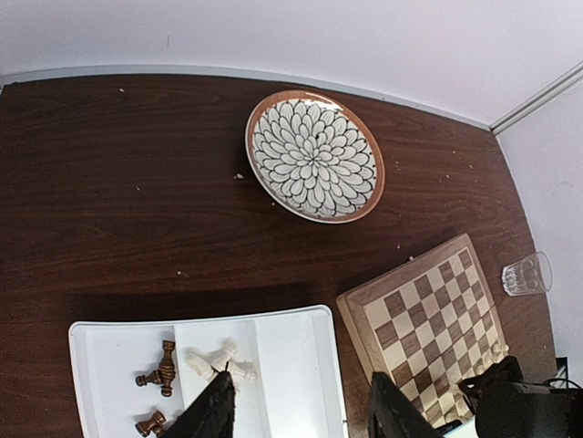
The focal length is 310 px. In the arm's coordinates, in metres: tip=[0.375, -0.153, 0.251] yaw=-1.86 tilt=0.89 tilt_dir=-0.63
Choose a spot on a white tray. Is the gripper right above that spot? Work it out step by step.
White tray: at (294, 399)
Spot straight below the gripper: (216, 357)
Gap right in the image ≈ 0.091 m
Gap up in the image ≈ -0.047 m
Image right, in the arm's axes = (cos(yaw), sin(yaw)) = (cos(-1.86), sin(-1.86)) = (-0.285, -0.958)
Image up, in the arm's axes = (-sin(yaw), cos(yaw)) = (0.958, -0.285)
Move = gap right × image right + gap up × image up = 0.091 × (-0.285, -0.958) + (-0.047) × (0.958, -0.285) = (-0.071, -0.074) m
Goal = tip + move = (0.375, -0.153) + (-0.071, -0.074) = (0.304, -0.227) m
Length of the move = √((-0.071)² + (-0.074)²) = 0.103 m
Lined up (within 0.02 m)? 0.103 ≥ 0.02, so no
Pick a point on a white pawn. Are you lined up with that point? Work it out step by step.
White pawn: at (230, 350)
Spot straight below the gripper: (216, 357)
Gap right in the image ≈ 0.013 m
Gap up in the image ≈ 0.008 m
Image right, in the arm's axes = (cos(yaw), sin(yaw)) = (cos(-1.86), sin(-1.86)) = (-0.285, -0.958)
Image up, in the arm's axes = (-sin(yaw), cos(yaw)) = (0.958, -0.285)
Move = gap right × image right + gap up × image up = 0.013 × (-0.285, -0.958) + 0.008 × (0.958, -0.285) = (0.004, -0.015) m
Goal = tip + move = (0.375, -0.153) + (0.004, -0.015) = (0.379, -0.168) m
Length of the move = √(0.004² + (-0.015)²) = 0.016 m
Lined up (within 0.02 m)? 0.016 < 0.02, so yes
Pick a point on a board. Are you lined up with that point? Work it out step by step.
Board: at (424, 326)
Spot straight below the gripper: (216, 357)
Gap right in the image ≈ 0.273 m
Gap up in the image ≈ 0.037 m
Image right, in the arm's axes = (cos(yaw), sin(yaw)) = (cos(-1.86), sin(-1.86)) = (-0.285, -0.958)
Image up, in the arm's axes = (-sin(yaw), cos(yaw)) = (0.958, -0.285)
Move = gap right × image right + gap up × image up = 0.273 × (-0.285, -0.958) + 0.037 × (0.958, -0.285) = (-0.042, -0.272) m
Goal = tip + move = (0.375, -0.153) + (-0.042, -0.272) = (0.333, -0.425) m
Length of the move = √((-0.042)² + (-0.272)²) = 0.275 m
Lined up (within 0.02 m)? 0.275 ≥ 0.02, so no
